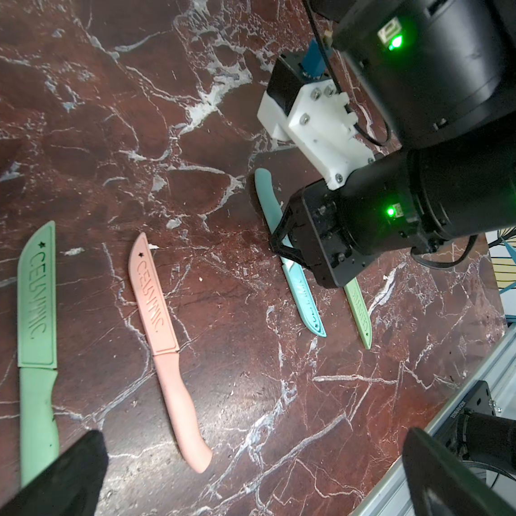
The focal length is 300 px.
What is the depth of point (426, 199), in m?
0.16
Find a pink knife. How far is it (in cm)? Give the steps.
Pixel: (195, 449)
Opposite edges: (133, 246), (202, 472)
Size in the image = sqrt((202 - 133)^2 + (472 - 246)^2) = 236 px
Real size ≈ 16.3 cm
Distance = focal length * real size / size in the image = 300 * 16.3 / 236 = 20.7 cm
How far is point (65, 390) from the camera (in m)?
0.19
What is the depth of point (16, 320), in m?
0.18
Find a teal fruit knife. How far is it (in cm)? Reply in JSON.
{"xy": [35, 271], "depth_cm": 18.7}
